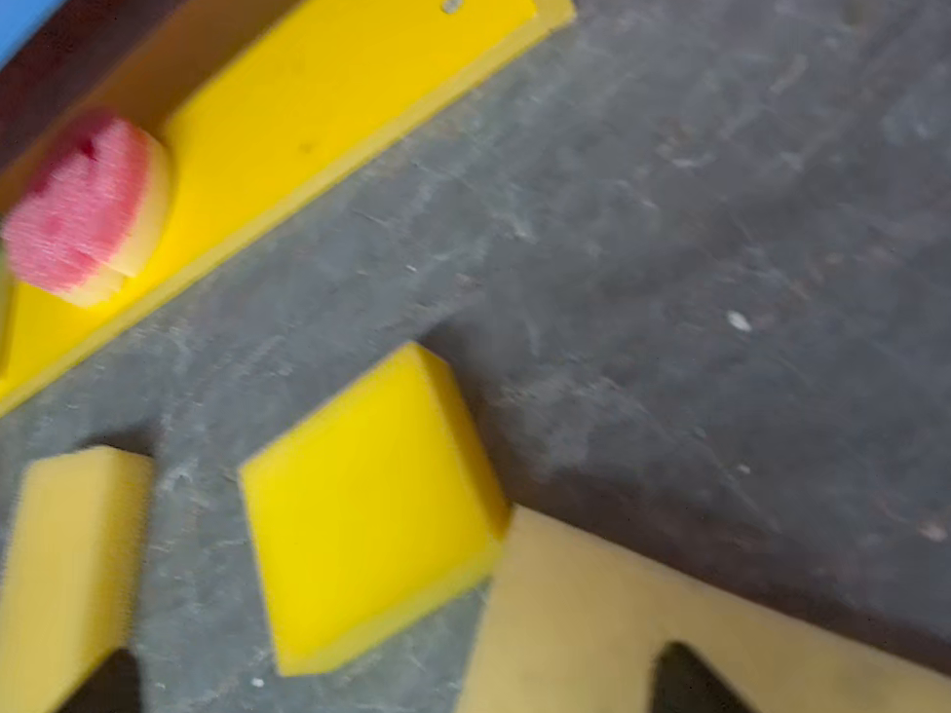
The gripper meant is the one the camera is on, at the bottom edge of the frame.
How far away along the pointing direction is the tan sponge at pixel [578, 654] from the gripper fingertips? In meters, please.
0.048 meters
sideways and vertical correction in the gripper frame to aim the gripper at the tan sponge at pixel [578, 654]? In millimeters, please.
right by 50 millimeters, down by 59 millimeters
